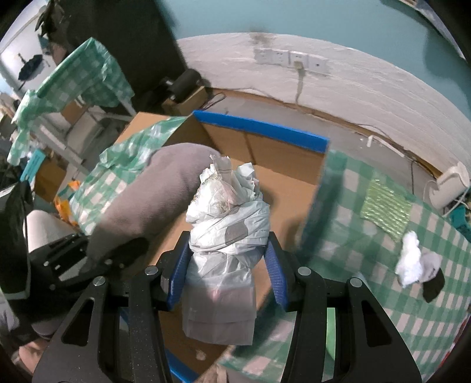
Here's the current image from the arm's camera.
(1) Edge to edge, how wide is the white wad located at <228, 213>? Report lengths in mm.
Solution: Around 42 mm, I'd say.
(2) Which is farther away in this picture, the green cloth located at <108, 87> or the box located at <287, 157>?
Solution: The green cloth is the more distant one.
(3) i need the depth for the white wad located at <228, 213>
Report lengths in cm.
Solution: Depth: 10.0 cm.
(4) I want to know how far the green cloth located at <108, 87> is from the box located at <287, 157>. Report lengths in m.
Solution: 0.723 m
